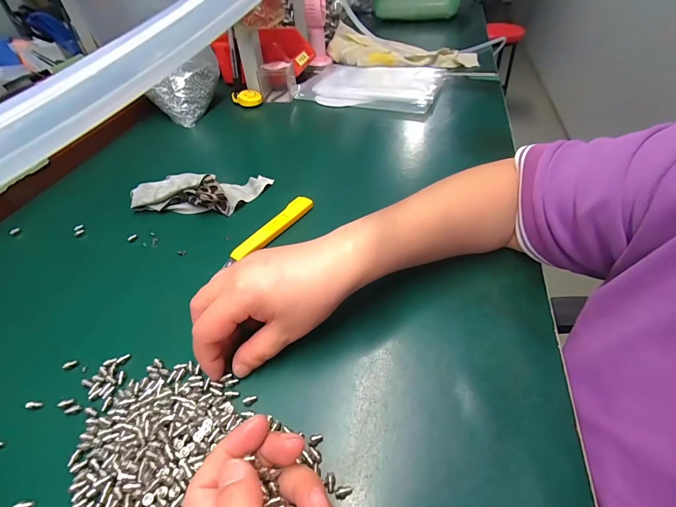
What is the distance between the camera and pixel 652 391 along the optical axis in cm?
19.2

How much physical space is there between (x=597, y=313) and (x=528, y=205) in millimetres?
95

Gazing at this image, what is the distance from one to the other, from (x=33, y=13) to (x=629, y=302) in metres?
0.990

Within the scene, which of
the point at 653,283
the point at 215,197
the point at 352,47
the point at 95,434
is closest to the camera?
the point at 653,283

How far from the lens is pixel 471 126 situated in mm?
522

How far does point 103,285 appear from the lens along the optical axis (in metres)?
0.335

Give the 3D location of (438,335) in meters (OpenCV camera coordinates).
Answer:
(0.081, 0.066, 0.270)

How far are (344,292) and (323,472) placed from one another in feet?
0.370

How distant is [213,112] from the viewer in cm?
63.8

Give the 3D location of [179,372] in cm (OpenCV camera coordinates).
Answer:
(-12.2, 9.1, 25.8)

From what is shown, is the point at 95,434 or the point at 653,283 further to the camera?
the point at 95,434

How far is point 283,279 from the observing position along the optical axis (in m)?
0.226

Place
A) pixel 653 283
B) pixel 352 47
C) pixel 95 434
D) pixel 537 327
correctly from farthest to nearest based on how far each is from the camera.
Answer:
pixel 352 47, pixel 537 327, pixel 95 434, pixel 653 283

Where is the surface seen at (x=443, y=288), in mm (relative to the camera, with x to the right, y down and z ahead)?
(94, 31, 301)

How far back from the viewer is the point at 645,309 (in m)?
0.205

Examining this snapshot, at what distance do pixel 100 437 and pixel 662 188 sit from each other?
0.389 meters

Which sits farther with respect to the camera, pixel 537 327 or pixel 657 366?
pixel 537 327

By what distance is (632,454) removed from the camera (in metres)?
0.191

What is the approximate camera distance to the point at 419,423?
0.739 ft

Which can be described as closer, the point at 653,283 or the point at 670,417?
the point at 670,417

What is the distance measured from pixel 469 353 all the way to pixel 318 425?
125 millimetres

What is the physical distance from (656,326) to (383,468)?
183 millimetres

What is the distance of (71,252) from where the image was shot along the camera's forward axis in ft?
1.219
